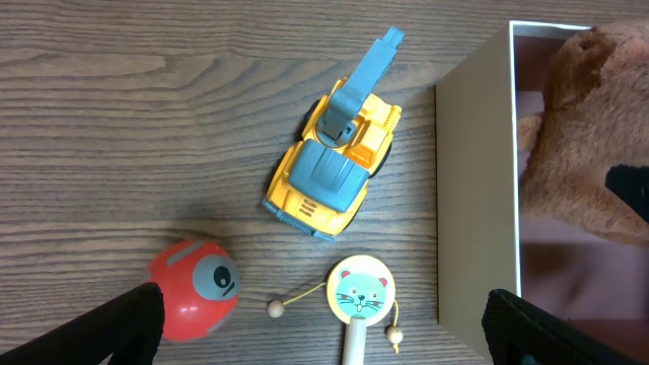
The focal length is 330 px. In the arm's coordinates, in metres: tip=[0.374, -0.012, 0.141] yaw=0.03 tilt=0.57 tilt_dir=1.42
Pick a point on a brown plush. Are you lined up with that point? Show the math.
Brown plush: at (584, 137)
Spot straight below the gripper: (300, 249)
Offset right in the picture ≈ 0.138 m
Offset up in the picture ≈ 0.067 m
Picture right, in the arm's axes = (cos(yaw), sin(yaw)) = (cos(0.03), sin(0.03)) = (1.000, 0.030)
Picture up, in the arm's axes = (-sin(yaw), cos(yaw)) = (-0.030, 1.000)
Move = offset right × picture right + offset up × picture up = 0.138 × (1.000, 0.030) + 0.067 × (-0.030, 1.000) = (0.136, 0.071) m
Goal = tip + move = (0.374, -0.012) + (0.136, 0.071) = (0.510, 0.059) m
Distance to move = √(0.136² + 0.071²) = 0.153 m
Lined up (within 0.02 m)? 0.153 ≥ 0.02, so no
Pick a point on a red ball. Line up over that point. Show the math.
Red ball: at (193, 270)
Spot straight below the gripper: (300, 249)
Offset right in the picture ≈ -0.062 m
Offset up in the picture ≈ -0.006 m
Picture right, in the arm's axes = (cos(yaw), sin(yaw)) = (cos(0.03), sin(0.03)) = (1.000, 0.030)
Picture up, in the arm's axes = (-sin(yaw), cos(yaw)) = (-0.030, 1.000)
Move = offset right × picture right + offset up × picture up = -0.062 × (1.000, 0.030) + (-0.006) × (-0.030, 1.000) = (-0.062, -0.008) m
Goal = tip + move = (0.374, -0.012) + (-0.062, -0.008) = (0.312, -0.020) m
Distance to move = √((-0.062)² + (-0.008)²) = 0.063 m
Already lined up (within 0.02 m)? 0.063 ≥ 0.02, so no
